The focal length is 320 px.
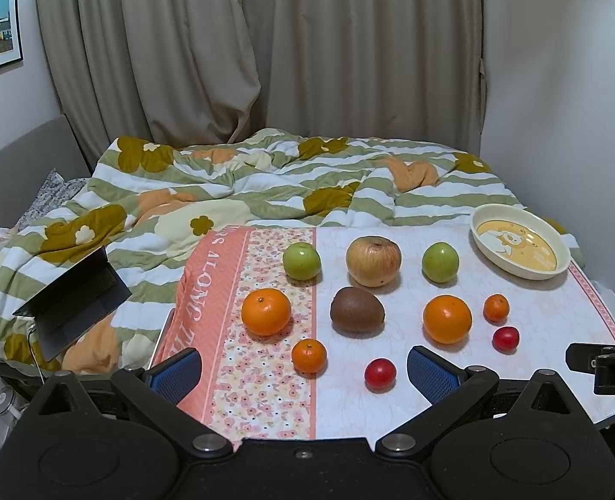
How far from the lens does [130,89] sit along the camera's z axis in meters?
1.26

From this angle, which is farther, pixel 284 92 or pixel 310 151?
pixel 284 92

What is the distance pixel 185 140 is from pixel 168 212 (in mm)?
700

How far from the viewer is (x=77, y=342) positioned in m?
0.61

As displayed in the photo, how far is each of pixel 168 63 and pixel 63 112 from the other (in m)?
0.68

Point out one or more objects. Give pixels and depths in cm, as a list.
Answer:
- tomato (379, 373): 29.8 cm
- mandarin (309, 355): 31.6 cm
- dark laptop (74, 305): 68.1 cm
- rumpled striped quilt (263, 184): 104.9 cm

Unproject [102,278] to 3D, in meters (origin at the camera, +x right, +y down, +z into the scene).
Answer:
(-0.562, 0.068, 0.753)

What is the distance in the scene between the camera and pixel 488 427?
0.06 meters

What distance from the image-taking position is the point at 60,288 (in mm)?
634

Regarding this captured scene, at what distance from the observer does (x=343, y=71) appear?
4.476ft

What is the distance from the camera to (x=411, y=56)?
1.28m

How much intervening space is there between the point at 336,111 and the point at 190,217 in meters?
0.98

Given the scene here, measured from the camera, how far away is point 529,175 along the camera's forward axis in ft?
3.47

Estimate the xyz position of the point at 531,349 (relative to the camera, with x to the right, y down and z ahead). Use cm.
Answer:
(28.8, 12.0, 32.3)

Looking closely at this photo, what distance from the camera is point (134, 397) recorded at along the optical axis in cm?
7.3

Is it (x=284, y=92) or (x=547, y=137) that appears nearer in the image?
(x=547, y=137)

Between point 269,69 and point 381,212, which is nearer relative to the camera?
point 381,212

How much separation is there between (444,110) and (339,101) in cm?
55.5
